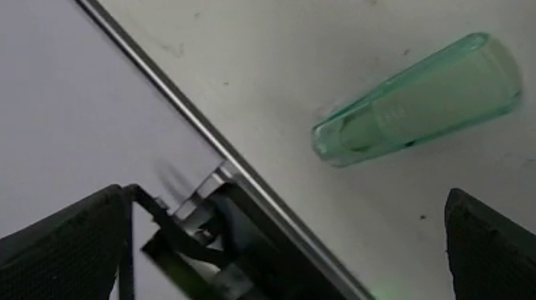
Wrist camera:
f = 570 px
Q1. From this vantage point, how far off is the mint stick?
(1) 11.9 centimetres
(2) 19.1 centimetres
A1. 2

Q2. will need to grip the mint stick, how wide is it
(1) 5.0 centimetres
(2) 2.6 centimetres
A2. 2

